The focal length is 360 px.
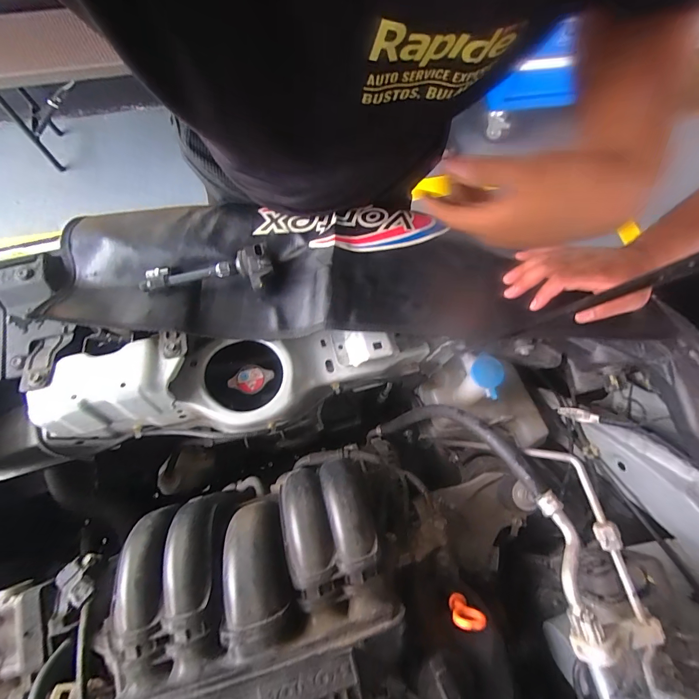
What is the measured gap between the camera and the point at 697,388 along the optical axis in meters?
0.421

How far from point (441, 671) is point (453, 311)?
1.254ft

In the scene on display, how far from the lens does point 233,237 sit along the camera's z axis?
0.512 m

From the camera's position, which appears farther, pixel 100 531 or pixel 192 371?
pixel 100 531

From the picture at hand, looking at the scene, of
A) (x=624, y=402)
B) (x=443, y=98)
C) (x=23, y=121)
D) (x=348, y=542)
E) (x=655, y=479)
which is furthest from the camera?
(x=23, y=121)

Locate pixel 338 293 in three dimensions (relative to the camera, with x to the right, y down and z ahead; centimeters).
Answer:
(-1.5, -7.2, 47.0)

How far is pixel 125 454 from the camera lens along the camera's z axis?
2.001ft

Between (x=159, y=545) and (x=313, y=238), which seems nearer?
(x=159, y=545)

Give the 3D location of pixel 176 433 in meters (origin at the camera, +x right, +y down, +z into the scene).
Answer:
(-0.247, 0.120, 0.516)

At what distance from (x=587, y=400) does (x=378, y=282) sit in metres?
0.452

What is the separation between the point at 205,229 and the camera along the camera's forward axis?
509 mm

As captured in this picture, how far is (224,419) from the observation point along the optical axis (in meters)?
0.478

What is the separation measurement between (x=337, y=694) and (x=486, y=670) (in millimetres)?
162

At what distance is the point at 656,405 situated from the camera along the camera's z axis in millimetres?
570

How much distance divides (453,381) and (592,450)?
0.252 metres

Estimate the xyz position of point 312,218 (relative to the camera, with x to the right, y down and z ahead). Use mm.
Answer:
(-52, -188, 517)

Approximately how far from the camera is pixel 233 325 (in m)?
0.494

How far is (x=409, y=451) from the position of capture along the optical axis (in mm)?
792

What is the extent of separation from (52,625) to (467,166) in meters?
0.578

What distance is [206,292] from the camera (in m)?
0.504

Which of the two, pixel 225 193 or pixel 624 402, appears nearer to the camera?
pixel 225 193

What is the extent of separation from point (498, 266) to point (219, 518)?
46.4cm

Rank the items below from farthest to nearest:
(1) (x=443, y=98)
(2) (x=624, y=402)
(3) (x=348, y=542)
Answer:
(2) (x=624, y=402) → (3) (x=348, y=542) → (1) (x=443, y=98)
